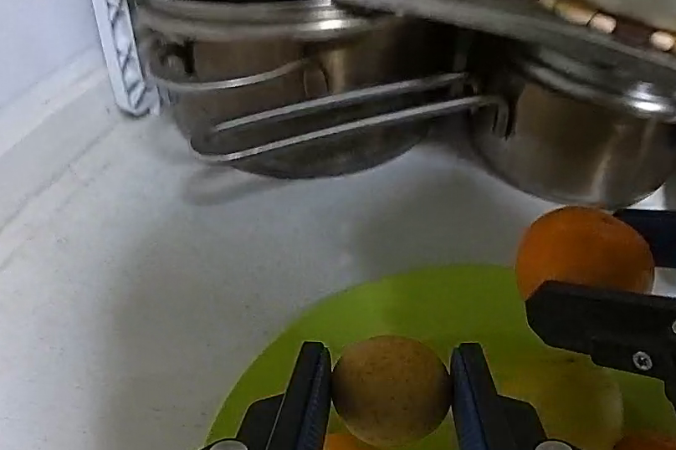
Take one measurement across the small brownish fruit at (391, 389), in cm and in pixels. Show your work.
Actual size ≈ 2.6 cm
Opposite edges: (391, 334), (391, 446)
Size in pixels = 446 − 334 = 112 px
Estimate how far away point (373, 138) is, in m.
0.295
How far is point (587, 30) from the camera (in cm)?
18.9
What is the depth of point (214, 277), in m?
0.252
